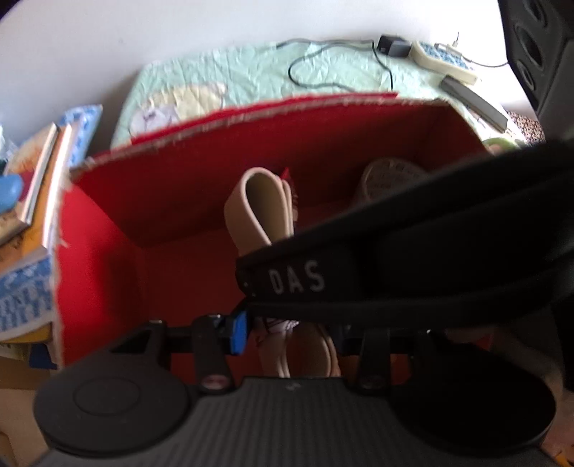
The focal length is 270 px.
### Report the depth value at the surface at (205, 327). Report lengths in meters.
Approx. 0.090 meters.

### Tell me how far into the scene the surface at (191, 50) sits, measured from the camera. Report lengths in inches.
Approx. 14.3 inches.

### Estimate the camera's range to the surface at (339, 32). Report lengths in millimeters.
Approx. 400 millimeters.

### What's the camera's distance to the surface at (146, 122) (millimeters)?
Approx. 339 millimeters.

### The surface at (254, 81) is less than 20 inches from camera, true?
Yep.

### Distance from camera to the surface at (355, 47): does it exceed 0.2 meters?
Yep.

